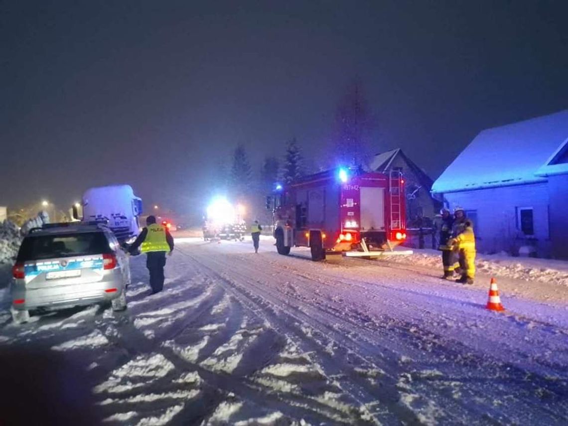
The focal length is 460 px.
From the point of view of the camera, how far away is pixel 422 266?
1537 cm

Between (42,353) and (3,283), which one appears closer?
(42,353)

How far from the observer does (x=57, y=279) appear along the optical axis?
7.79m

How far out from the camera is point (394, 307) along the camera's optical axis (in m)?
8.55

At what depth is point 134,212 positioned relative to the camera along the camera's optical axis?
26.6 m

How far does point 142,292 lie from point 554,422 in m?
9.05

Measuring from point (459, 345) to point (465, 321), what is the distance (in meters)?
1.41

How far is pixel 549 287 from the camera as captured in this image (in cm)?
1077

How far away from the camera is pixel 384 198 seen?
16.2 meters

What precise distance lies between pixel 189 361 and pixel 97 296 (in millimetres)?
3237

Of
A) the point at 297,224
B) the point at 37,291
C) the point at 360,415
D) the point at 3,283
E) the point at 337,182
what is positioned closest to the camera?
the point at 360,415

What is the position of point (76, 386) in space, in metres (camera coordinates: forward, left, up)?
(5.01, 2.27, -1.90)

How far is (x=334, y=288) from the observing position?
10875mm

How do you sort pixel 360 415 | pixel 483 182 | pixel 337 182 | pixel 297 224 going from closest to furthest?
pixel 360 415, pixel 337 182, pixel 297 224, pixel 483 182

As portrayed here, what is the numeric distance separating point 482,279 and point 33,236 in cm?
1043

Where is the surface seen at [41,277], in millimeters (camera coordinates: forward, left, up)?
(7715, 4078, -1081)

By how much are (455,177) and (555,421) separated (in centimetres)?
2263

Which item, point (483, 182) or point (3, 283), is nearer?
point (3, 283)

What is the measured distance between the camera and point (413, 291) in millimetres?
10203

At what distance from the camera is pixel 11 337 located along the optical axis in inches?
287

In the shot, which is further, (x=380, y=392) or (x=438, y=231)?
(x=438, y=231)

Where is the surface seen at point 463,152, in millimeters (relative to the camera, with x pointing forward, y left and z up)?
(27328, -10675, 3593)

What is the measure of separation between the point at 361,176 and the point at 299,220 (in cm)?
394
